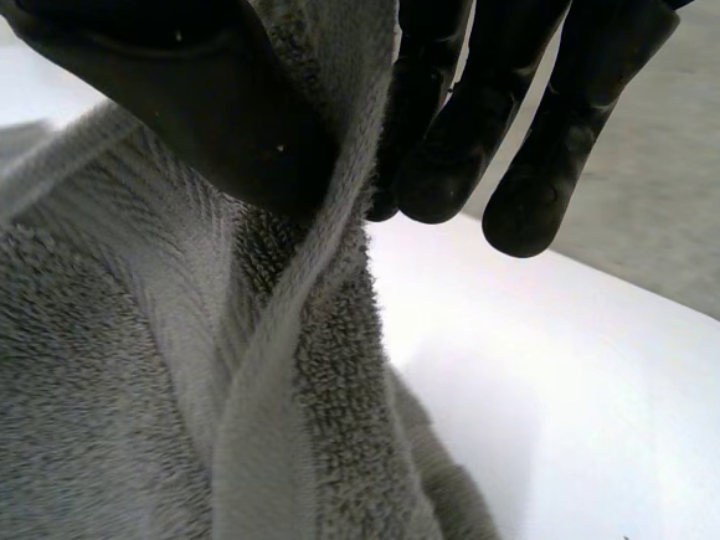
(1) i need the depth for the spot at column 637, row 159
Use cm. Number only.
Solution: 56.6
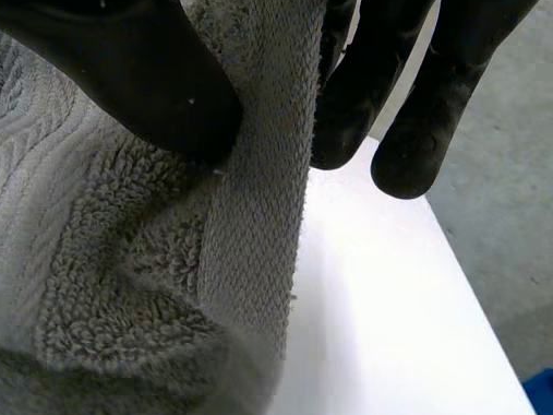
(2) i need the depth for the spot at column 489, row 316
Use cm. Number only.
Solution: 74.8
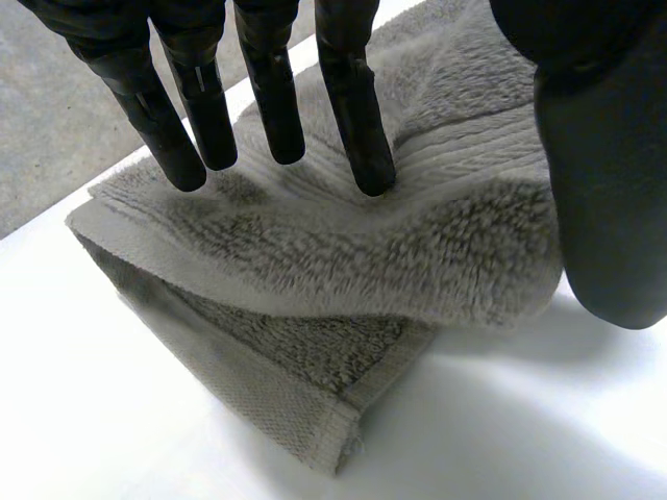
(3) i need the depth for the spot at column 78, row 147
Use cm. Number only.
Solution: 55.1
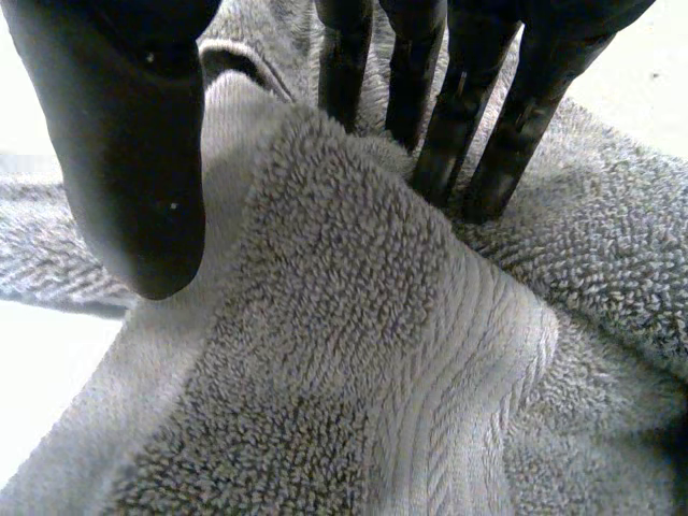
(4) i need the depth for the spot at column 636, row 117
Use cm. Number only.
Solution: 57.6
